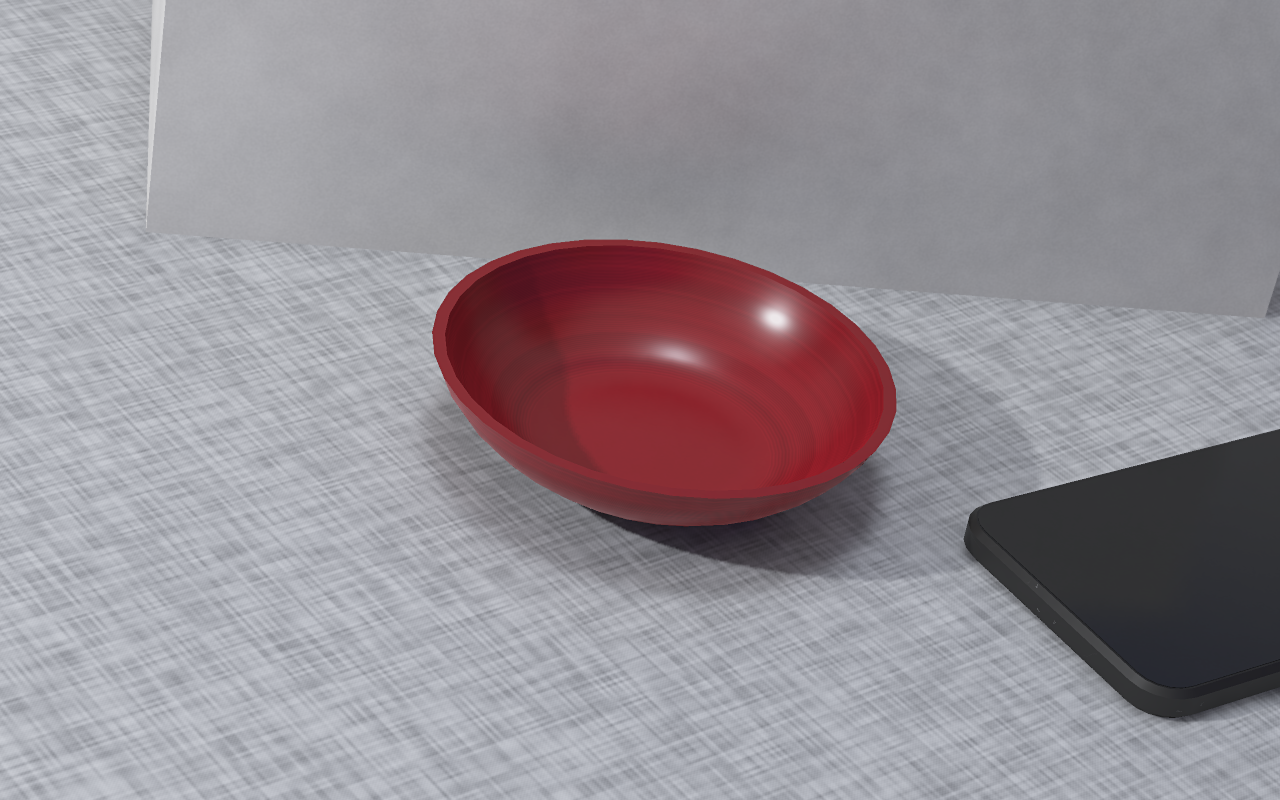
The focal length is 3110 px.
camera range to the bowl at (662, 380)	76.1 centimetres
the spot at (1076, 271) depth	82.8 centimetres
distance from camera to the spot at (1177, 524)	73.6 centimetres
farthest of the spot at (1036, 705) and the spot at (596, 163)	the spot at (596, 163)
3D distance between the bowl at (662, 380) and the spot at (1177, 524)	12.9 centimetres
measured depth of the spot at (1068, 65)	79.3 centimetres
